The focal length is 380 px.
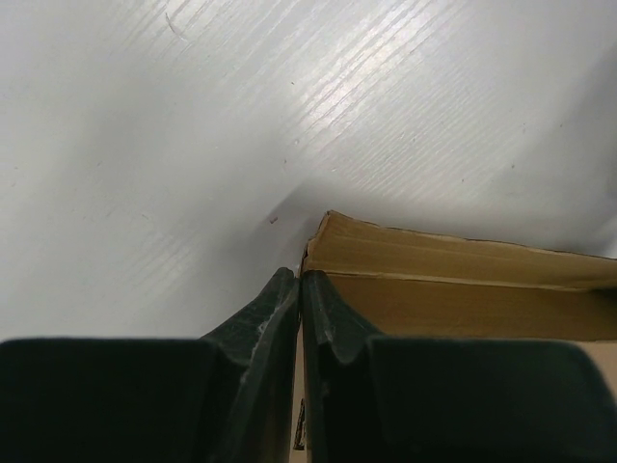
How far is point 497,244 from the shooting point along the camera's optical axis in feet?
0.553

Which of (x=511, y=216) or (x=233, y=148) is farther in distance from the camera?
(x=511, y=216)

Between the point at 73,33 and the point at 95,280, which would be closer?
the point at 73,33

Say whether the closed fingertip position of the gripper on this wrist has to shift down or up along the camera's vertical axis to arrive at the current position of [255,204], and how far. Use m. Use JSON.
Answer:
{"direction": "up", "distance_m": 0.030}

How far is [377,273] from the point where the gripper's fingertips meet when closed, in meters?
0.042

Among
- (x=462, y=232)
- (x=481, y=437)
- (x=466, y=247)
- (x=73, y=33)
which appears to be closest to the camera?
(x=481, y=437)

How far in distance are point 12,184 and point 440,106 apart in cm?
18.8

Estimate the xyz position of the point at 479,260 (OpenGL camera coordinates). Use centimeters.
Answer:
(8.2, -1.5, -17.1)

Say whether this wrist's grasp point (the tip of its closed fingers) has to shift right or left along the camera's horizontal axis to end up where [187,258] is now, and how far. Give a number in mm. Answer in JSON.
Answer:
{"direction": "left", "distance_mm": 53}

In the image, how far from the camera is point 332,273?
0.168 meters

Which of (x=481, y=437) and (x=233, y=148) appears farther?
(x=233, y=148)

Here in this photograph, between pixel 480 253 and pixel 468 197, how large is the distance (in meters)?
0.028

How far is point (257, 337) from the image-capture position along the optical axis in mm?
76

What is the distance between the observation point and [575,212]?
18.8cm

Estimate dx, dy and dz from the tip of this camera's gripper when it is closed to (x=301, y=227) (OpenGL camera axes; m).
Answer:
(0.002, 0.019, -0.026)

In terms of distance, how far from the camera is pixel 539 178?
178 millimetres

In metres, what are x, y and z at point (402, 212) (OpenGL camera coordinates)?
(0.048, 0.007, -0.178)

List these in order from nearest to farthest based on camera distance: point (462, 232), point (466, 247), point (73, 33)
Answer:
point (73, 33)
point (466, 247)
point (462, 232)

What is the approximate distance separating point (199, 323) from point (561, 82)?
208 mm

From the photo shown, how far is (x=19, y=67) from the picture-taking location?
13.8 centimetres

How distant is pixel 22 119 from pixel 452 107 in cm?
17.8

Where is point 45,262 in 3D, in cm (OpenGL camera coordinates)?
(-12.3, -1.7, -17.4)

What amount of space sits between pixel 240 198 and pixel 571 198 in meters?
0.166

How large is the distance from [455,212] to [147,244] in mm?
149

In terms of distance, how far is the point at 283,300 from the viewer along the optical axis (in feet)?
0.335

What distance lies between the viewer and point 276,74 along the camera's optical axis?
0.484ft

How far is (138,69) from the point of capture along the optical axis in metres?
0.142
